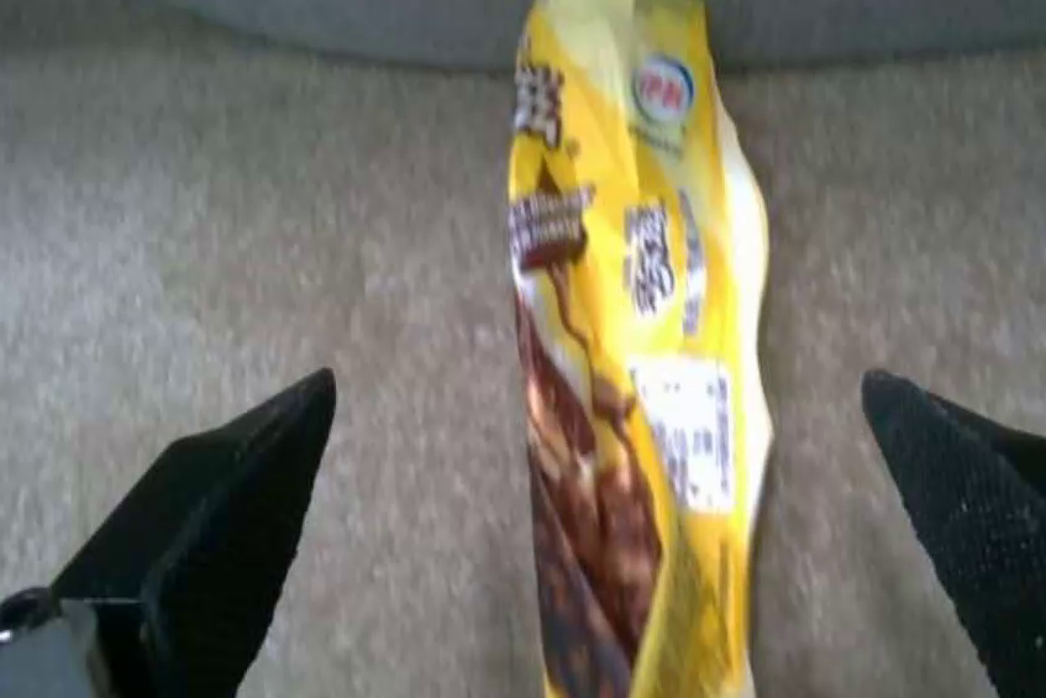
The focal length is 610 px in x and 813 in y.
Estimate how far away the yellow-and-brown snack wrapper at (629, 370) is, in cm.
17.0
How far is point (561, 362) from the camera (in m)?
0.162
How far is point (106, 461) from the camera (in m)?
0.214
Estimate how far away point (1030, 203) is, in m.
0.179
